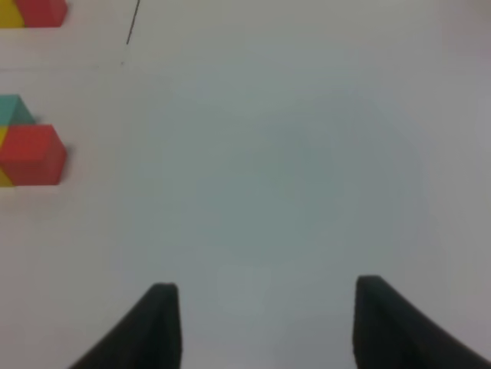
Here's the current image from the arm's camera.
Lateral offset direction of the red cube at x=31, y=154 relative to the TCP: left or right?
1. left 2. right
1

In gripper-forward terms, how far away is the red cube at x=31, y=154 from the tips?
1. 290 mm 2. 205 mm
1

